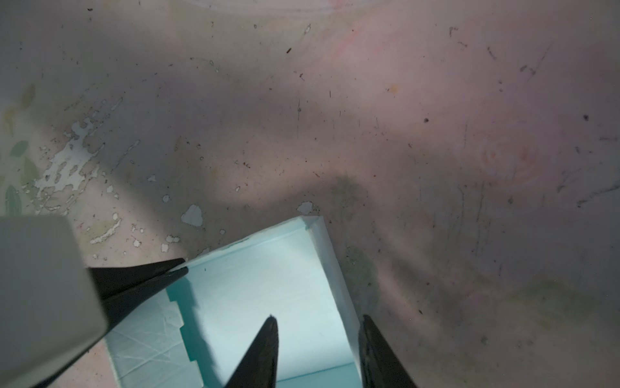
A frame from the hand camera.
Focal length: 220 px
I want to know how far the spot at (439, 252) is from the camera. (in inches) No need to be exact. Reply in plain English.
Somewhere near 6 inches.
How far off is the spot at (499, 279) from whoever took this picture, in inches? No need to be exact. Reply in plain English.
The spot at (499, 279) sits about 6 inches away.
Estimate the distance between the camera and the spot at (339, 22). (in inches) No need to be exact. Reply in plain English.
Maybe 7 inches.
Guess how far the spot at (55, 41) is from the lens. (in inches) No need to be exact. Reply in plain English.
The spot at (55, 41) sits about 9 inches away.
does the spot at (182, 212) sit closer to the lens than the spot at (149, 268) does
No
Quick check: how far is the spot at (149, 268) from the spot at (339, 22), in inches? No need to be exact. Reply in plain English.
Roughly 8 inches.
